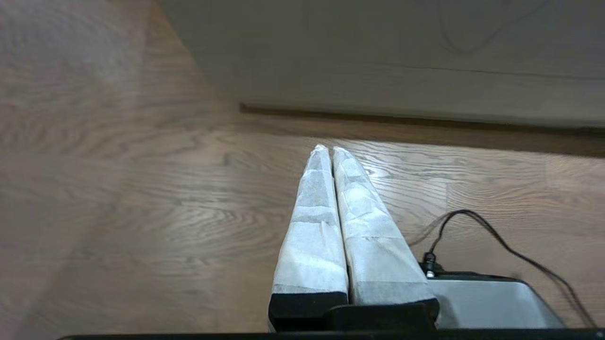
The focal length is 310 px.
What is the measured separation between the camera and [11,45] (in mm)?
934

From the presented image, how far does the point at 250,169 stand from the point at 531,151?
0.848m

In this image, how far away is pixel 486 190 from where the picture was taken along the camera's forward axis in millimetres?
901

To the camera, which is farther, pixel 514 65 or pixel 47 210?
pixel 47 210

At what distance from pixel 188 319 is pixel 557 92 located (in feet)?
3.530

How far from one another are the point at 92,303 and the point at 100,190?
12.33 inches

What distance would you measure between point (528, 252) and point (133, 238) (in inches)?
44.38

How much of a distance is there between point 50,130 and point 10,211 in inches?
10.01

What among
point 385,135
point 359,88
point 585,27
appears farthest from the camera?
point 385,135

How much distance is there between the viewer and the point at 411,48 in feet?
1.821

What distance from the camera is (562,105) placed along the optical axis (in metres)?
0.759

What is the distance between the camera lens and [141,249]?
33.66 inches

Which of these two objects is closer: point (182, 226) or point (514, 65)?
point (514, 65)

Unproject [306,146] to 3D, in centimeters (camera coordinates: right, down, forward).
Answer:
(0.7, -8.2, 91.1)

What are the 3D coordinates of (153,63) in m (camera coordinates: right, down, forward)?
(-0.464, -0.342, 0.940)

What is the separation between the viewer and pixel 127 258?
850 mm

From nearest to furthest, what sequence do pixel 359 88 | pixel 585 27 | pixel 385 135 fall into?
pixel 585 27 < pixel 359 88 < pixel 385 135

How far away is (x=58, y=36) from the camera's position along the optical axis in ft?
3.093

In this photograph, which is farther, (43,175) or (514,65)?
(43,175)

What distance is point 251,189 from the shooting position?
35.10 inches

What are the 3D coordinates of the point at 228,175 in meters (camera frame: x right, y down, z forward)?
(-0.220, 0.006, 0.895)

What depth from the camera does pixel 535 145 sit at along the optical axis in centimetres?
92.3

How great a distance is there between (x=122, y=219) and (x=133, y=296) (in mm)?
216
